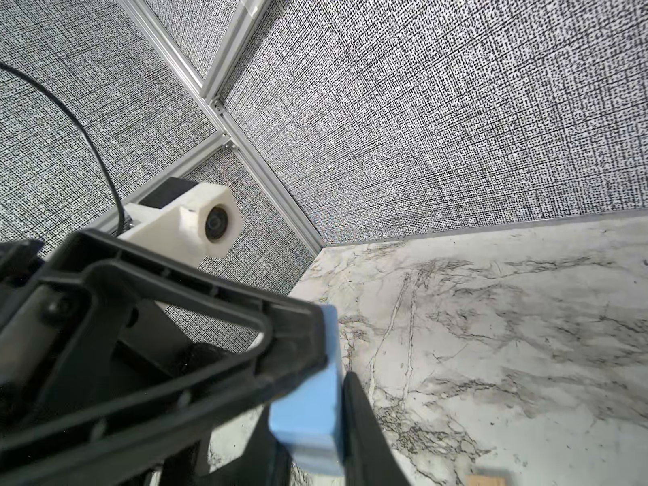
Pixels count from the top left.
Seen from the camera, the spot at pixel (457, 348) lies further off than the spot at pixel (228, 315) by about 25.6 centimeters.
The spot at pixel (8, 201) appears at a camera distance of 46.5 centimeters.
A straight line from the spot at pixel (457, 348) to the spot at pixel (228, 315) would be 32.8 centimeters long.
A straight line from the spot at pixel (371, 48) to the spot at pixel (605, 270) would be 38.5 centimeters long.
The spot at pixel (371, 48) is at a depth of 39.7 centimeters.
